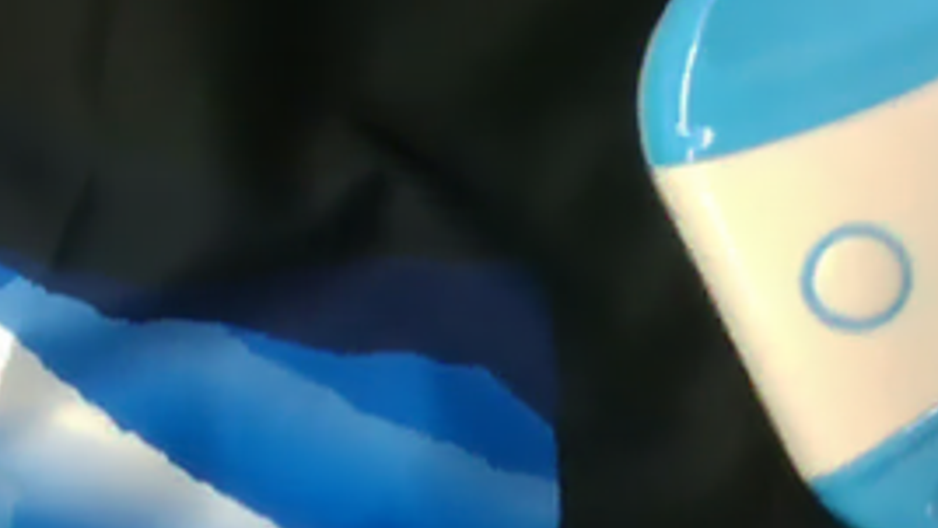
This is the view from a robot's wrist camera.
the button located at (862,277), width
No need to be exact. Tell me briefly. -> Just about 27 mm.
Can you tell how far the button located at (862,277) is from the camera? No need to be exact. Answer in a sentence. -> The depth is 396 mm.
